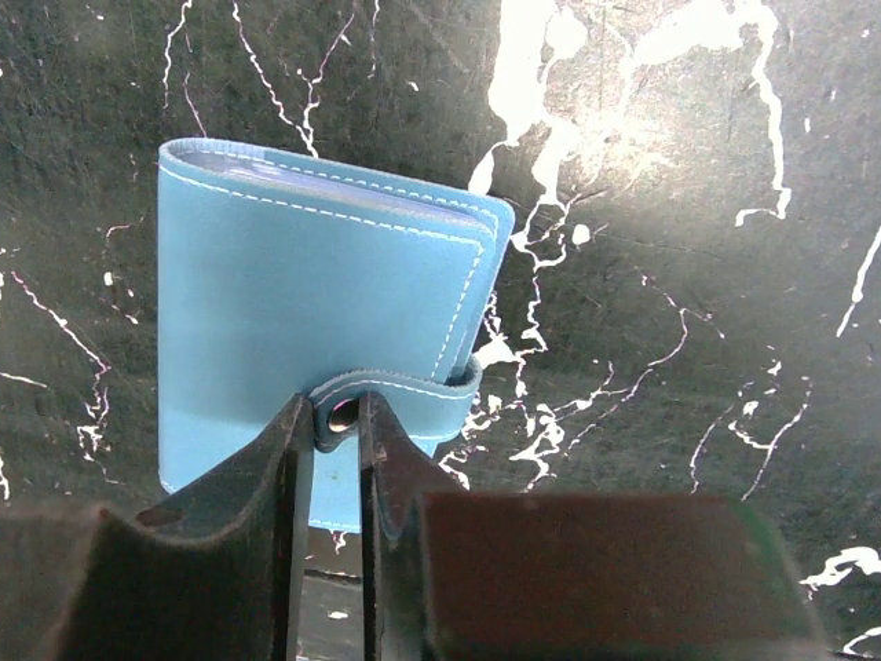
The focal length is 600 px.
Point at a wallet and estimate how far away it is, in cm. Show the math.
Position in the image: (306, 289)
Endpoints: (158, 316), (482, 316)
Size in pixels = 482 − 158 = 324 px
Real size ≈ 7.5 cm
Depth = focal length × real size / size in pixels = 600 × 7.5 / 324 = 13.9 cm
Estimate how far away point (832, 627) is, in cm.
21.1
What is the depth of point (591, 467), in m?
0.18
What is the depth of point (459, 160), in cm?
13.2
